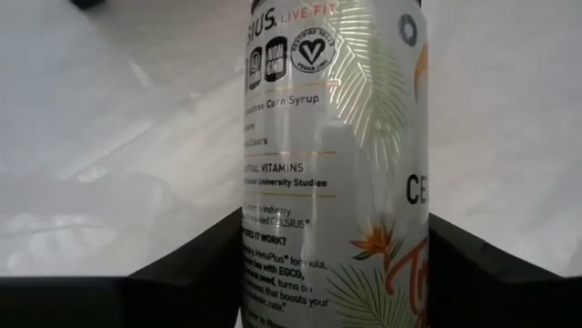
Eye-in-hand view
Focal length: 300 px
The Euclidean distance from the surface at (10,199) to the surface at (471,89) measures 21 cm.
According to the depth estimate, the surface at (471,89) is 14 cm from the camera.
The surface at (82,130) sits 13 cm from the camera.
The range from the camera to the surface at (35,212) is 12 cm.
